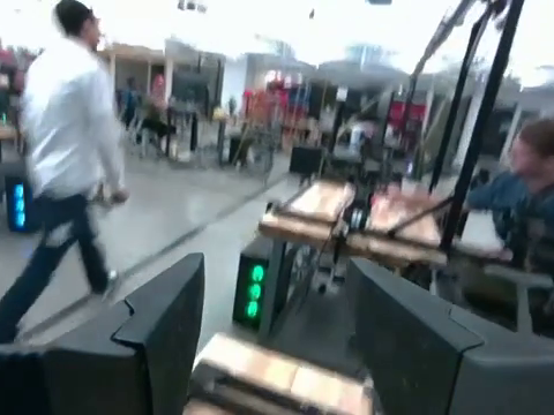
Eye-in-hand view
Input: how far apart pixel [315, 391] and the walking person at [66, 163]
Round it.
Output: Around 1.5 m
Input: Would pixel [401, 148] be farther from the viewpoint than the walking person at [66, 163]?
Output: Yes
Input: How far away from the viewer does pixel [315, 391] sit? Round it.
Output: Around 0.7 m
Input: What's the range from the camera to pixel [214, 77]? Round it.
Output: Around 5.3 m
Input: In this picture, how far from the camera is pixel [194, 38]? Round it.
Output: Around 5.1 m
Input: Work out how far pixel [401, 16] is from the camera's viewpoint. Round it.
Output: Around 4.6 m
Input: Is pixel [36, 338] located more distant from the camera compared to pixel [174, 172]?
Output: No
